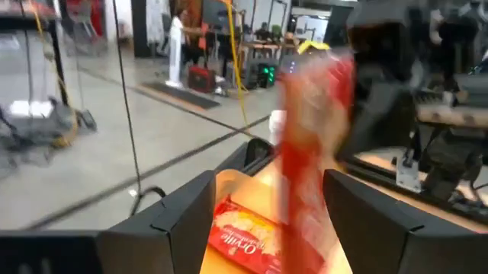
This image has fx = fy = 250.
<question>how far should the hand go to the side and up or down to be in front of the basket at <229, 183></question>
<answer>4.1 centimetres left; 16.6 centimetres down.</answer>
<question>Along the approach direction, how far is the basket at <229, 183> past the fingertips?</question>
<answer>About 28.8 centimetres.</answer>
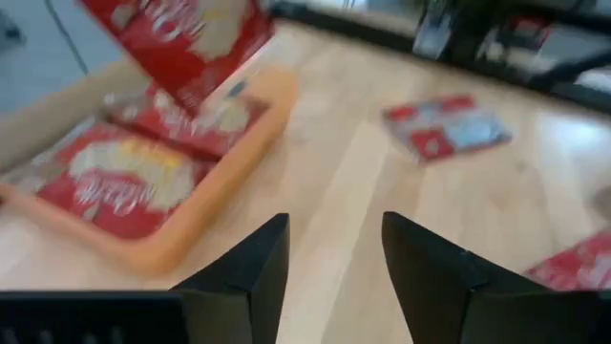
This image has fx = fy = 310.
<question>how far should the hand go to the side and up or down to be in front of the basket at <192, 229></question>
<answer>10.7 centimetres left; 7.5 centimetres down.</answer>
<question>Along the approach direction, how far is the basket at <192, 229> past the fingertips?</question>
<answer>About 12.8 centimetres.</answer>
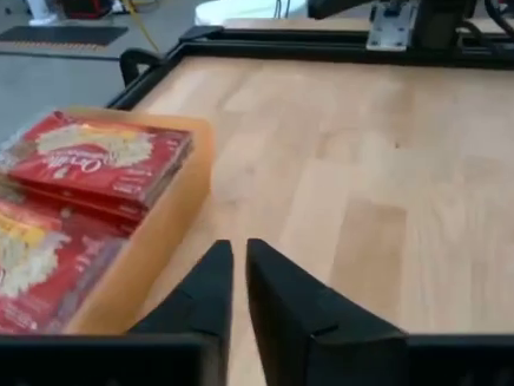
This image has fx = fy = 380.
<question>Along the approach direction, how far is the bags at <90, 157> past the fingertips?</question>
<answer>About 22.3 centimetres.</answer>
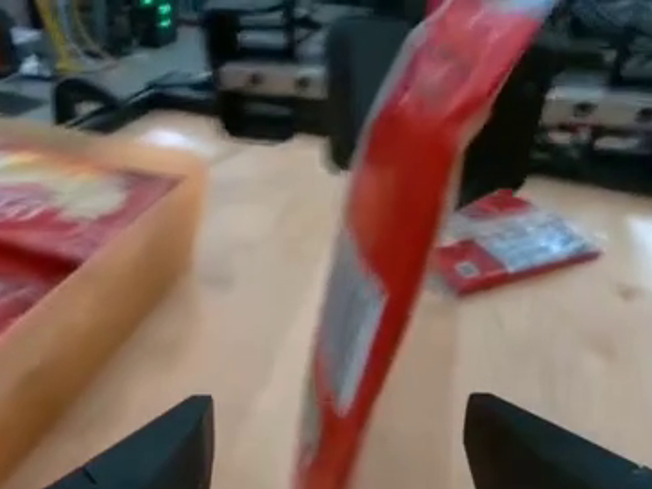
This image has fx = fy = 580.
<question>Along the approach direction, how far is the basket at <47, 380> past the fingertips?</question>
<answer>About 12.4 centimetres.</answer>
